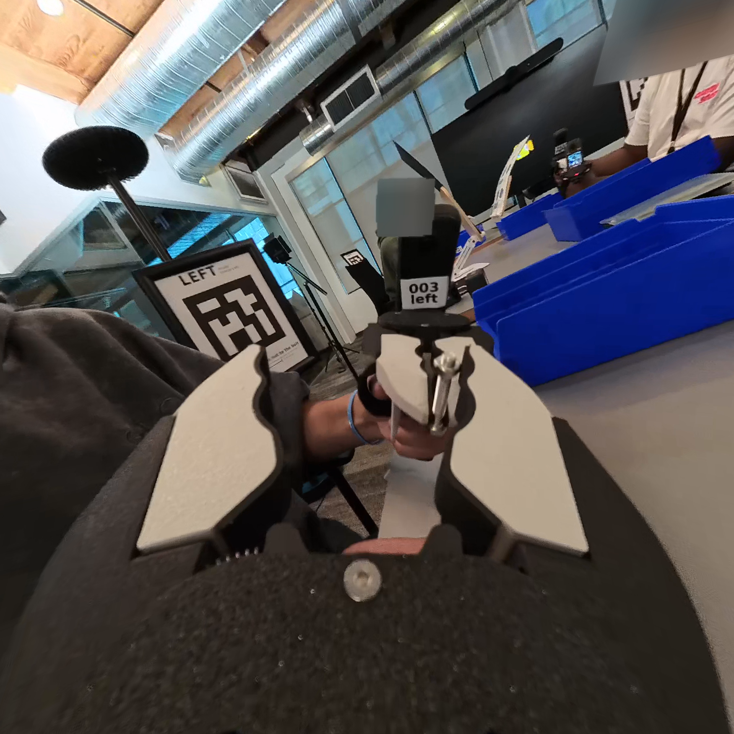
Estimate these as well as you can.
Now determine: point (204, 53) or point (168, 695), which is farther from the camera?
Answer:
point (204, 53)
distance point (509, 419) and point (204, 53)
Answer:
approx. 131.7 in
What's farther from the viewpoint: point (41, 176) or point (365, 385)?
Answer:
point (41, 176)
